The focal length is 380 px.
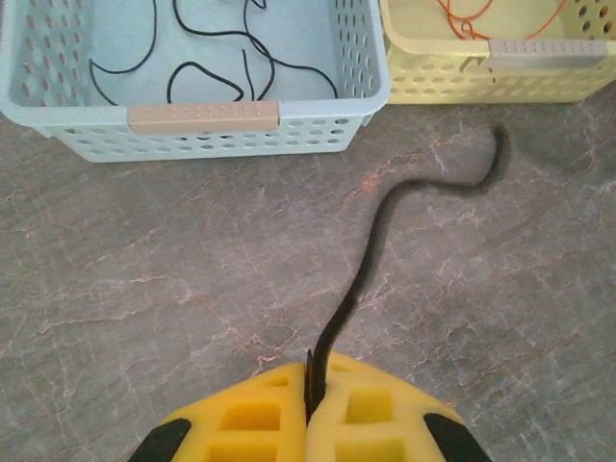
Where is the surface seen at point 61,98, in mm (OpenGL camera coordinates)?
(-157, 86, -243)

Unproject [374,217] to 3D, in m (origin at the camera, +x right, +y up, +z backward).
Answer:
(0.054, 0.011, -0.286)

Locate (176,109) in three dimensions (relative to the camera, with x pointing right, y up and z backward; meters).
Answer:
(-0.067, 0.065, -0.199)

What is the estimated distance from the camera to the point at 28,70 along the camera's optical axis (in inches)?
8.44

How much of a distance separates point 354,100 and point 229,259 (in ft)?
0.45

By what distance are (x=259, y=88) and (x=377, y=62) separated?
0.365 feet

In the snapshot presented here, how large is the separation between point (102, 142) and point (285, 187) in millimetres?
125

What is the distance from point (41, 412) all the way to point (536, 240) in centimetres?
36.8

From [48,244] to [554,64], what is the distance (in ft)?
1.18

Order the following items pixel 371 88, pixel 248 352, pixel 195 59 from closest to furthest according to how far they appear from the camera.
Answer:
pixel 371 88 < pixel 248 352 < pixel 195 59

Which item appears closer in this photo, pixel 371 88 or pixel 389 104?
pixel 371 88

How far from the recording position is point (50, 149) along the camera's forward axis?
27.4 cm

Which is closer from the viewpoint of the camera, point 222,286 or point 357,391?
point 357,391

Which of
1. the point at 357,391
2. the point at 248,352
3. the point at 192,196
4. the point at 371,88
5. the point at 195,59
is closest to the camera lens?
the point at 357,391

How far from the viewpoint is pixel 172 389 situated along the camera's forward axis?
24.6cm

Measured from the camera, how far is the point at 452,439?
0.06m

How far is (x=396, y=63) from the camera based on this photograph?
0.25 metres

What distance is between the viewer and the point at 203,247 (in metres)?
0.27

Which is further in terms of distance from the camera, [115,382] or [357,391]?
[115,382]

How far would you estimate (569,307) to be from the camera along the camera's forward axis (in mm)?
284

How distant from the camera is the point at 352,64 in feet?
0.87

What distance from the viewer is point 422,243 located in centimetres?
28.4
